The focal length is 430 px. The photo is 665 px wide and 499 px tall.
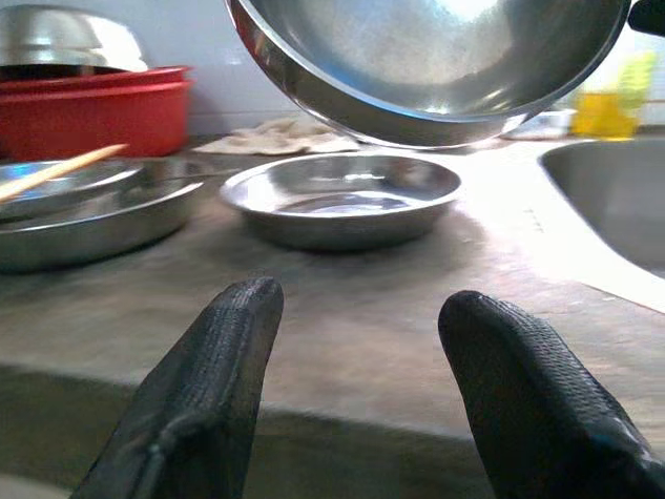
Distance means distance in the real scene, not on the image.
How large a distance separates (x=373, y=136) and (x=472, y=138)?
0.127 feet

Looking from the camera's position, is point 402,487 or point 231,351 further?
point 402,487

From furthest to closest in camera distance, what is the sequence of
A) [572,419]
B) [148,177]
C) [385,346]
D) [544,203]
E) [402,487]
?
[148,177] → [544,203] → [385,346] → [402,487] → [572,419]

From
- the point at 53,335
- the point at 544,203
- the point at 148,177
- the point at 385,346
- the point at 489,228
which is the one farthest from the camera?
the point at 148,177

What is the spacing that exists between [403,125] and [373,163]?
0.622 feet

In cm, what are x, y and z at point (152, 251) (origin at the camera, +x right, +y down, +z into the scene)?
(-11.2, 0.1, 26.8)

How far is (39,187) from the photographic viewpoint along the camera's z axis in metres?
0.263

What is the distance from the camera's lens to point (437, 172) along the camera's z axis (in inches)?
12.01

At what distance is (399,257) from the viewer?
23.9cm

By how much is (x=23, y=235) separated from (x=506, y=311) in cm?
24.1

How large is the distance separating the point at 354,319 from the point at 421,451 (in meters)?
0.066

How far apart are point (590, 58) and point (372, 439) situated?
177 millimetres

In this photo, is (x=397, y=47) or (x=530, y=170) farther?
(x=530, y=170)

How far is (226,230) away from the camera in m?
0.295

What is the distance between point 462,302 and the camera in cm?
9.7

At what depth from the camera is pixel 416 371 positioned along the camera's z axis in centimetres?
15.2

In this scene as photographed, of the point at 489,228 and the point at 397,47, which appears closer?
the point at 397,47

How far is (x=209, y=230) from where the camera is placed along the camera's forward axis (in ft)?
0.973

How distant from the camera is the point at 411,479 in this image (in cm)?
13.5

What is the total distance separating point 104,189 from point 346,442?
21.7cm

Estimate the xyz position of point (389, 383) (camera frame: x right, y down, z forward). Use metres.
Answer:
(0.020, 0.046, 0.147)

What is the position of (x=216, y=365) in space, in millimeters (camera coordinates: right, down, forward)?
(-17, 17, 64)

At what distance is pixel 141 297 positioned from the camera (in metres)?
0.214
